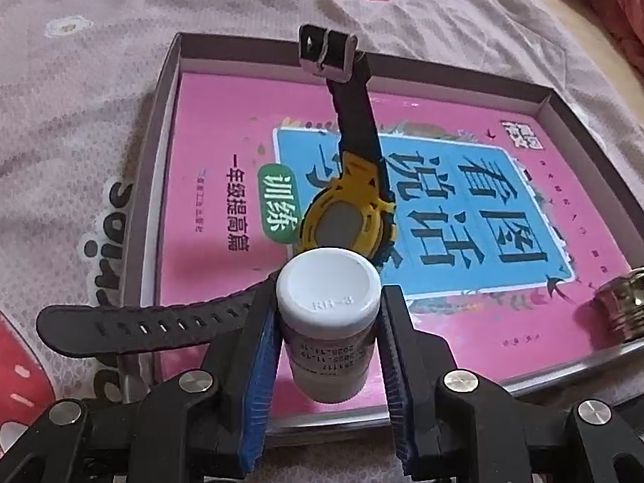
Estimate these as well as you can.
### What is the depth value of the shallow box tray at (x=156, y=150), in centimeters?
It's 19.6 cm away.

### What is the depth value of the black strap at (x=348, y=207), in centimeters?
It's 18.3 cm away.

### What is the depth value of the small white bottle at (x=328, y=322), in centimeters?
It's 9.9 cm away.

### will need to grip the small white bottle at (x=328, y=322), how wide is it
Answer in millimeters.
My estimate is 23 mm.

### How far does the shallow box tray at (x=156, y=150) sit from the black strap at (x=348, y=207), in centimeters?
Close to 9.4 cm.

